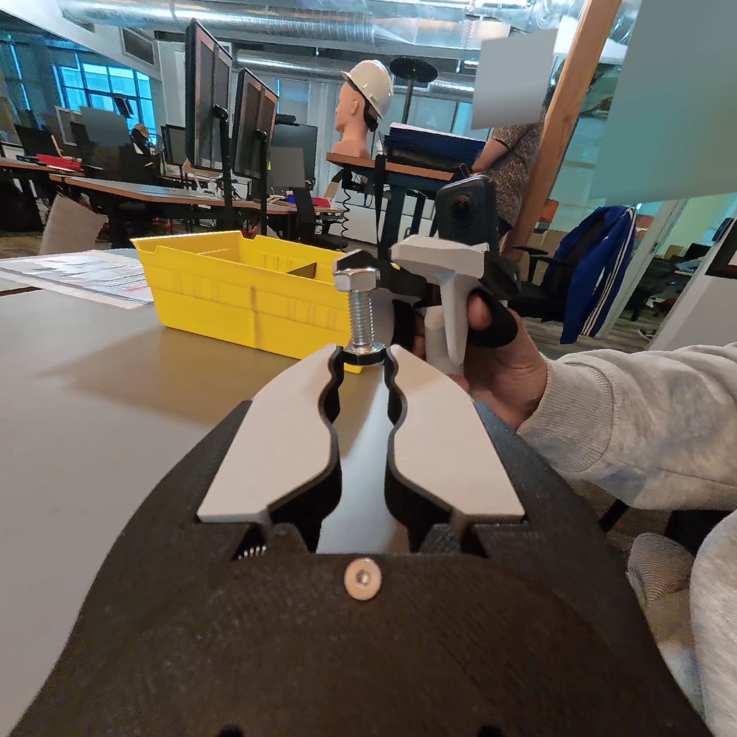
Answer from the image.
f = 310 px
Prompt: Given 5 centimetres, is the nut @ (362, 357) nearer the camera than that?
Response: nope

Prompt: How much distance separates the camera from the bolt @ (360, 315)?
Response: The camera sees the bolt @ (360, 315) at a depth of 12.7 centimetres.

Prompt: whether pixel (294, 523) is farther from the viewer than the yellow bin @ (223, 287)
Response: nope

